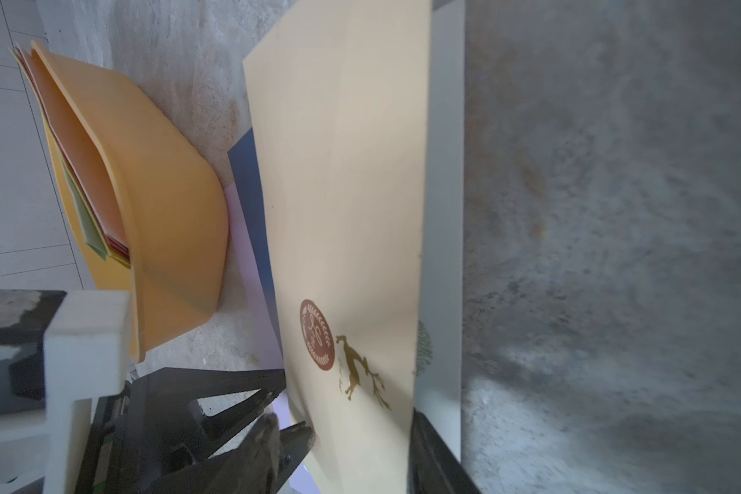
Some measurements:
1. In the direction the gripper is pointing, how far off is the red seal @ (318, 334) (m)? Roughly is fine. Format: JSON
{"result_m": 0.05}
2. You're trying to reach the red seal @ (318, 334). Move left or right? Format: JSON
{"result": "left"}
